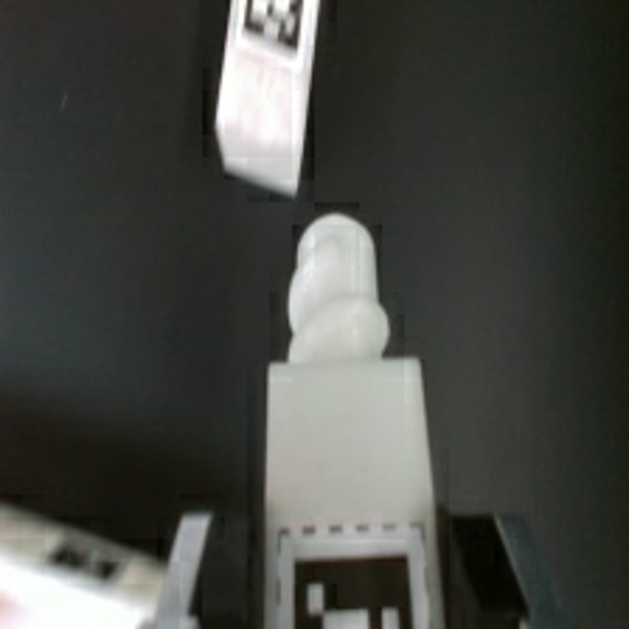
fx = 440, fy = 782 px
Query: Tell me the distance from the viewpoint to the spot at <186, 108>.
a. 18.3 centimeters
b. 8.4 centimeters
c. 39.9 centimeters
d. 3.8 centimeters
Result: a. 18.3 centimeters
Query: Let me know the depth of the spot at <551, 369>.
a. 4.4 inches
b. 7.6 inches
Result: b. 7.6 inches
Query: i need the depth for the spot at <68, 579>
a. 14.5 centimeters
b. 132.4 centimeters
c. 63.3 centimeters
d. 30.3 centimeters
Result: a. 14.5 centimeters
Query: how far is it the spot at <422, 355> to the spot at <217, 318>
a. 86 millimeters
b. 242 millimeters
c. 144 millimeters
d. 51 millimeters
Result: a. 86 millimeters
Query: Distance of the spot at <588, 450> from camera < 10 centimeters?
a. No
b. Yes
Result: a. No
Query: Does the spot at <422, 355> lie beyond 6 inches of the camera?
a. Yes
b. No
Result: a. Yes
